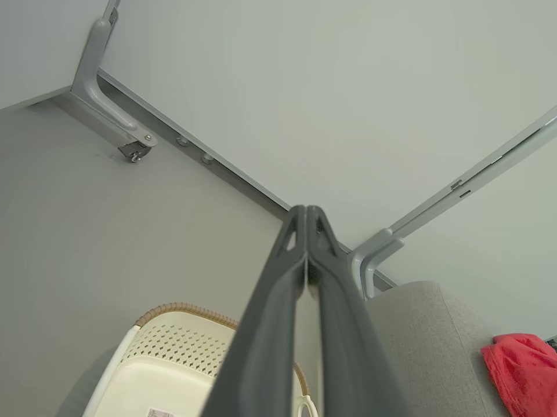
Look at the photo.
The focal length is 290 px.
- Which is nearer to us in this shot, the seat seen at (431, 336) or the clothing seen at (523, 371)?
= clothing
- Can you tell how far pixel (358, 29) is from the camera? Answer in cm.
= 59.0
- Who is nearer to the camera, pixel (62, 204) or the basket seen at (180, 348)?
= basket seen at (180, 348)
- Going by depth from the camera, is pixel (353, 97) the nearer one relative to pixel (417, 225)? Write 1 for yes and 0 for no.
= 1
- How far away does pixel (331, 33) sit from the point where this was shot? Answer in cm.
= 60.3
